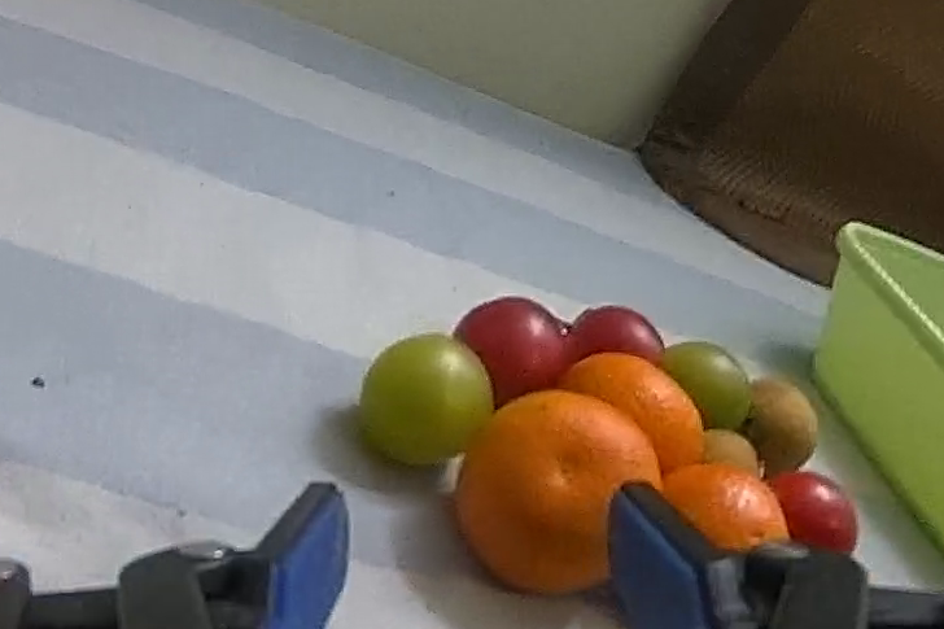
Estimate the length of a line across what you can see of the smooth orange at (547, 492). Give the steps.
Physical size ≈ 4.0 cm
Edge pixels: (500, 580), (598, 401)
Size in the image = √((598 - 500)² + (580 - 401)²) = 204 px
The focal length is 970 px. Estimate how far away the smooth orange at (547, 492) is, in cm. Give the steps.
Depth = focal length × physical size / size in the image = 970 × 4.0 / 204 = 19.0 cm
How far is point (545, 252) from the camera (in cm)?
32.8
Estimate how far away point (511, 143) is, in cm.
41.5
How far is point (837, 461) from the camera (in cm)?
30.7
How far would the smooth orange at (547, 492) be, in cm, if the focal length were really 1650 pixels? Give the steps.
Depth = focal length × physical size / size in the image = 1650 × 4.0 / 204 = 32.4 cm
